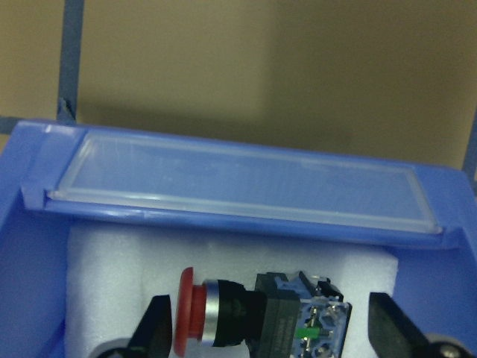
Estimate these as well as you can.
**Question:** If this image were projected onto a thin translucent screen, which side of the red-capped button at [253, 321] would the white foam at [112, 262] seem to be on, left or right, to someone standing beside the projector?
**Answer:** left

**Question:** If the robot clears objects from right to left in the image, which does it pick first, the red-capped button at [253, 321] or the white foam at [112, 262]?
**Answer:** the red-capped button

